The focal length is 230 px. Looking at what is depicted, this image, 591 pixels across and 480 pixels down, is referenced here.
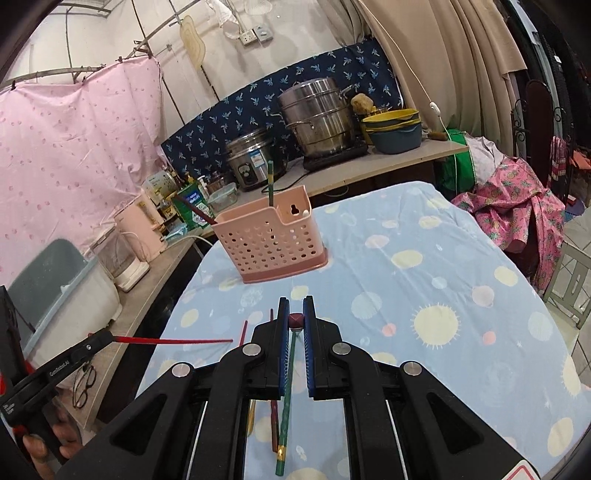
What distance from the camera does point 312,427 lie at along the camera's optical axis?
0.20 metres

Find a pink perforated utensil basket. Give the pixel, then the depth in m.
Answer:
(273, 240), 0.408 m

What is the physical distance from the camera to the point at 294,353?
294 mm

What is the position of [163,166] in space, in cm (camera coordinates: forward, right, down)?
(124.6, -87.0, -53.3)

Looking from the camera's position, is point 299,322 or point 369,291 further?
point 369,291

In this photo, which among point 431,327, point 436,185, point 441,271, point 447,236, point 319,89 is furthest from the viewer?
point 436,185

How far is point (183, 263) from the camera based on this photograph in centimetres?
81.7

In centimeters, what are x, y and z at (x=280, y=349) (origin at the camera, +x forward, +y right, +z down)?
(7.9, -0.6, 3.7)

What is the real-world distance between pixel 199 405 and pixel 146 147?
144.1 cm

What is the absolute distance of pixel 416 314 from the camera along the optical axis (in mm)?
265

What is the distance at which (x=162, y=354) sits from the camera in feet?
1.23

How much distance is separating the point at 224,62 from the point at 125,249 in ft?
3.87

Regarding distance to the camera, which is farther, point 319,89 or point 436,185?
point 436,185

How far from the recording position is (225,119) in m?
1.11

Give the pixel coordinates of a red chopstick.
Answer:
[174, 341]

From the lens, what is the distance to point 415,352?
22.4cm

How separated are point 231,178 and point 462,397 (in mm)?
1304

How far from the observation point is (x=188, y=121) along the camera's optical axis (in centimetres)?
119.7

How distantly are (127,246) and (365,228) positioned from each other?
826 mm

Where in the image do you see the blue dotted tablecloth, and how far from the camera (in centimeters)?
(425, 266), 32.2 centimeters

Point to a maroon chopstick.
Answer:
(296, 320)
